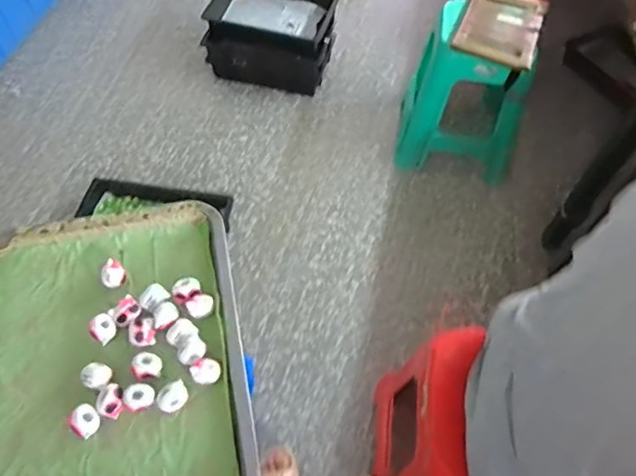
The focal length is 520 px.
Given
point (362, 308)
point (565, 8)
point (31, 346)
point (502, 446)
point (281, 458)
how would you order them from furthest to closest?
point (565, 8), point (362, 308), point (281, 458), point (502, 446), point (31, 346)

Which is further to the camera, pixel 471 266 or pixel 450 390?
pixel 471 266

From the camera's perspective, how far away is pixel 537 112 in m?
2.038

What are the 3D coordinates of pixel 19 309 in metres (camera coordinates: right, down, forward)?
(-0.287, 0.068, 0.523)

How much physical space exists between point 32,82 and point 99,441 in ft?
5.923

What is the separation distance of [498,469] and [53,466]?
54.5cm

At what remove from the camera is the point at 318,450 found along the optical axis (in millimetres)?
1281

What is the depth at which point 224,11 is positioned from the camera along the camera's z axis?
1.821 m

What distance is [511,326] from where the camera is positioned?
79.1 cm

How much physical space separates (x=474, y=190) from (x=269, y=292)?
30.23 inches

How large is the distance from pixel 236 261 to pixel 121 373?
40.02 inches

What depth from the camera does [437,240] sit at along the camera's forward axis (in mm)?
1592

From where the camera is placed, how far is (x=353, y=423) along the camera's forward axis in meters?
1.317

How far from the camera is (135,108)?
1.840m

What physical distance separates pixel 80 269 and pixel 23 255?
2.29 inches

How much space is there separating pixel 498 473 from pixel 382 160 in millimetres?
1145

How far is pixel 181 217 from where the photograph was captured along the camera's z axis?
55.7 centimetres

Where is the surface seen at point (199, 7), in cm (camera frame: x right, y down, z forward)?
(-48.6, -95.3, 211.4)

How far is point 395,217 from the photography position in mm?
1621

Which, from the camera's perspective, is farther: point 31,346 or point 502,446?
point 502,446

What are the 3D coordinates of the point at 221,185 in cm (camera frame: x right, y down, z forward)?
(-30.5, -17.2, 167.1)

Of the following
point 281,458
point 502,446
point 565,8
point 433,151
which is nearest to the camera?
point 502,446
